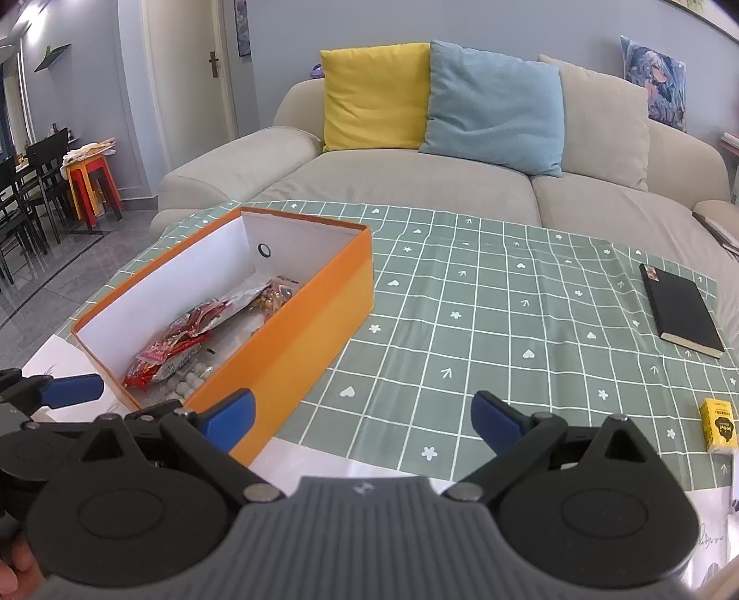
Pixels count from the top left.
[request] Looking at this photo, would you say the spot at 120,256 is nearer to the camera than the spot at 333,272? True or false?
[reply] false
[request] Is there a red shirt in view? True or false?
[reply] false
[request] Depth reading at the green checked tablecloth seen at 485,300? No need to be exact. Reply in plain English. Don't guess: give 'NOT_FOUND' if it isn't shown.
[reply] The green checked tablecloth seen at 485,300 sits about 0.46m away.
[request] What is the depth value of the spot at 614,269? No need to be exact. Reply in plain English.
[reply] Roughly 0.50m.
